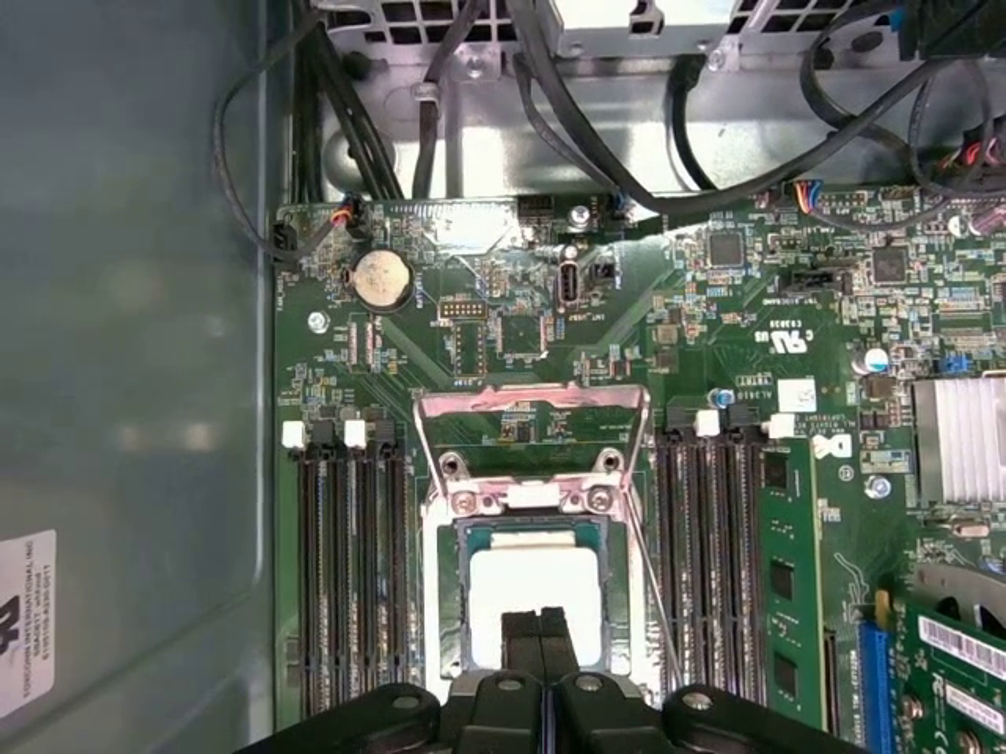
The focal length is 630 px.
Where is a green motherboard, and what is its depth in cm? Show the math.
Location: (491, 360)
Opposite edges: (277, 465), (921, 476)
Apparent size = sqrt((921 - 277)^2 + (476 - 465)^2) = 644 px
Real size: about 22.6 cm
Depth = focal length * real size / apparent size = 630 * 22.6 / 644 = 22.1 cm
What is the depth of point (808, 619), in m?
0.19
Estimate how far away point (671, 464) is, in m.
0.21
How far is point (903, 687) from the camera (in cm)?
19.4
